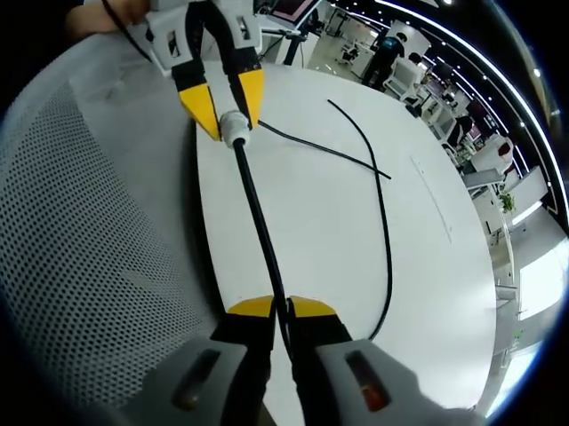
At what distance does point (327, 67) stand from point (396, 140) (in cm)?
340.4

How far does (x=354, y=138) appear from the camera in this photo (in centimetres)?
39.6

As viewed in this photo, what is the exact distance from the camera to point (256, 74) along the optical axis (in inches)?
4.32

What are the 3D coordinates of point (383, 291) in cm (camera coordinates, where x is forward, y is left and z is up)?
(24.7, -15.4, -12.0)

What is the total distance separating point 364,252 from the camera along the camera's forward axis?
0.266 meters

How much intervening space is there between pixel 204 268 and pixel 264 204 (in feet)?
0.376

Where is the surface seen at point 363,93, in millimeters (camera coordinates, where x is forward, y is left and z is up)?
(595, -316, 491)

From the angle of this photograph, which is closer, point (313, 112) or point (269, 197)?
point (269, 197)

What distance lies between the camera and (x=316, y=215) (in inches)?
10.56

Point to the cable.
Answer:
(257, 213)

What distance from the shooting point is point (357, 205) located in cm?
30.3

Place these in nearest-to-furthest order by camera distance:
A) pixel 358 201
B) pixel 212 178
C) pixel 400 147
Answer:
1. pixel 212 178
2. pixel 358 201
3. pixel 400 147

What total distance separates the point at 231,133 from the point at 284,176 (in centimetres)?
17.3

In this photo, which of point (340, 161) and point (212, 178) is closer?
point (212, 178)

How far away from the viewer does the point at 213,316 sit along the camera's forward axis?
17.7 centimetres

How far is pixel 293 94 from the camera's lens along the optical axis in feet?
1.347

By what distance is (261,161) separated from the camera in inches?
11.08

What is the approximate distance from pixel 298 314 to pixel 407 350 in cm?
30.6

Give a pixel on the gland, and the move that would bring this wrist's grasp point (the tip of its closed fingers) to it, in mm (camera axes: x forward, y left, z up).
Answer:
[235,128], offset (-11, 37, 120)
